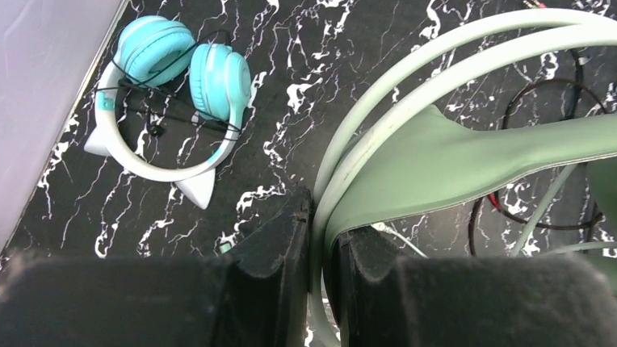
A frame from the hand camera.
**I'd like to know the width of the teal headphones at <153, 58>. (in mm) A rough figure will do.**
172 mm.

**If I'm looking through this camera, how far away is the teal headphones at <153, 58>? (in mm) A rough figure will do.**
386 mm.

